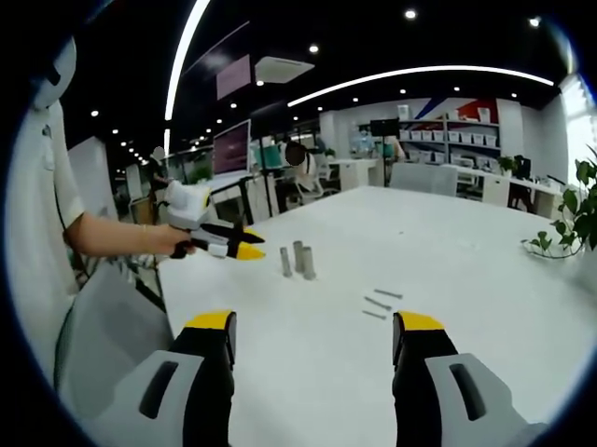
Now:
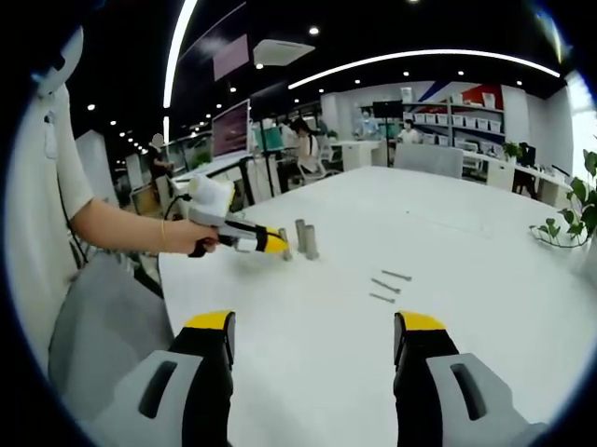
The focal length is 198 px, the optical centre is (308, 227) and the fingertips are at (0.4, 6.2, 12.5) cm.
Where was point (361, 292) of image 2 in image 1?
[355, 311]
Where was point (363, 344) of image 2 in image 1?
[356, 357]
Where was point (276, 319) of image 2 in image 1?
[275, 332]
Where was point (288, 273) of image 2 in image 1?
[286, 290]
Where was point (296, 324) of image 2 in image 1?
[293, 337]
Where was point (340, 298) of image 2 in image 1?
[335, 315]
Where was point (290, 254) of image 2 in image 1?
[288, 273]
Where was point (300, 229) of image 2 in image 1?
[298, 250]
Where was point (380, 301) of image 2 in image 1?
[373, 318]
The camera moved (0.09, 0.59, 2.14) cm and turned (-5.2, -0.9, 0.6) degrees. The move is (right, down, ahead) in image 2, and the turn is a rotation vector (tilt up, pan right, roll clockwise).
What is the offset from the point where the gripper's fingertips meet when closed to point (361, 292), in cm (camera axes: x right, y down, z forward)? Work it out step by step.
In image 1: (355, 311)
Lens distortion: small
Corrected for the turn = (355, 311) rotated by (5.2, 0.9, -0.6) degrees = (357, 290)
Parallax in x = 357 − 361 = -4 px, too small to triangulate
Depth ≈ 27.6 cm
Right of the camera ≈ 7.9 cm
Down from the camera ≈ 9.7 cm
Offset = (right, down, depth) − fingertips = (7.9, 9.7, 27.6) − (0.4, 6.2, 12.5) = (7.5, 3.5, 15.1) cm
Is that point where the fingertips would close? no
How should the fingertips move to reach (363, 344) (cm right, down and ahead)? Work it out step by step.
In image 1: (356, 357)
Lens distortion: too large to triangulate
Depth ≈ 19.8 cm
Right of the camera ≈ 6.5 cm
Down from the camera ≈ 13.8 cm
Offset = (right, down, depth) − fingertips = (6.5, 13.8, 19.8) − (0.4, 6.2, 12.5) = (6.1, 7.6, 7.3) cm
Is that point where the fingertips would close? no
